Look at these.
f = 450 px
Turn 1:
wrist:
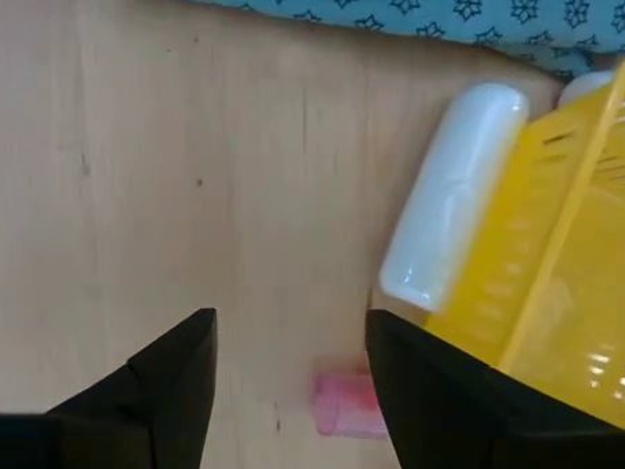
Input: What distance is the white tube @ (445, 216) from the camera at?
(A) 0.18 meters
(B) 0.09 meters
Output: (A) 0.18 meters
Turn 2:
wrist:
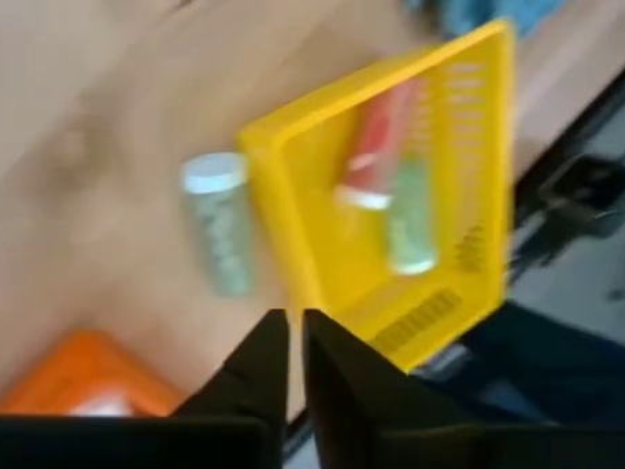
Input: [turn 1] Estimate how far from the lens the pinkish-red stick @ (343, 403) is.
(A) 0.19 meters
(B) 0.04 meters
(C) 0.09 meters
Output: (A) 0.19 meters
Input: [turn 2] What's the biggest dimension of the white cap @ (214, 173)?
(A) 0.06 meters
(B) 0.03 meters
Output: (B) 0.03 meters
